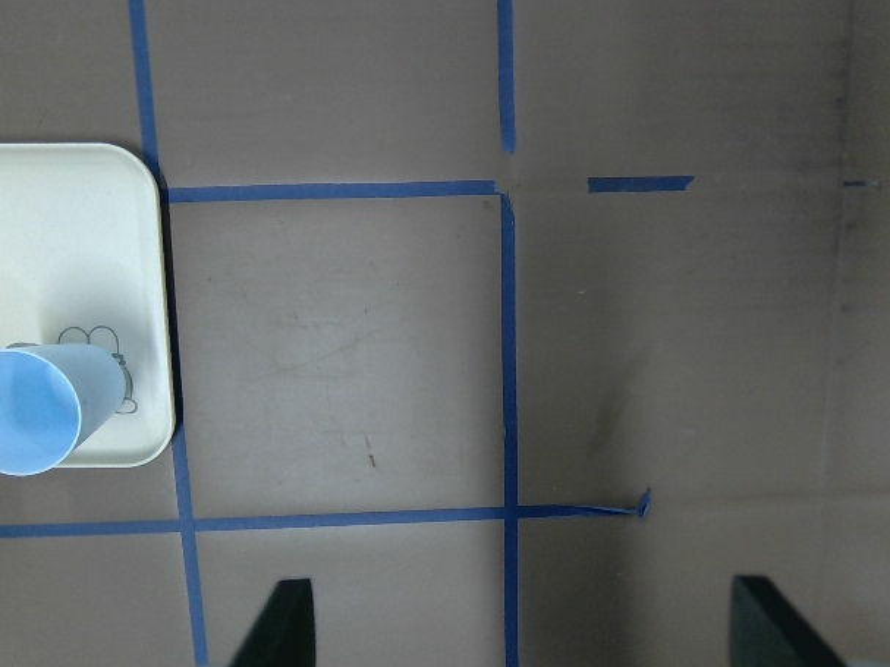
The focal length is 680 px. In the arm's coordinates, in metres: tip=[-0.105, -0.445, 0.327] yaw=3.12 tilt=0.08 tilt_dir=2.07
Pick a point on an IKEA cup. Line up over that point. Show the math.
IKEA cup: at (37, 415)
Spot straight below the gripper: (472, 342)
Offset right in the image ≈ -0.289 m
Offset up in the image ≈ -0.038 m
Image right, in the arm's axes = (cos(yaw), sin(yaw)) = (cos(3.12), sin(3.12)) = (-1.000, 0.022)
Image up, in the arm's axes = (-sin(yaw), cos(yaw)) = (-0.022, -1.000)
Move = offset right × image right + offset up × image up = -0.289 × (-1.000, 0.022) + (-0.038) × (-0.022, -1.000) = (0.290, 0.032) m
Target = tip + move = (-0.105, -0.445) + (0.290, 0.032) = (0.185, -0.413) m
Length of the move = √(0.290² + 0.032²) = 0.292 m
Lined up before the move (within 0.02 m)? 0.292 ≥ 0.02, so no
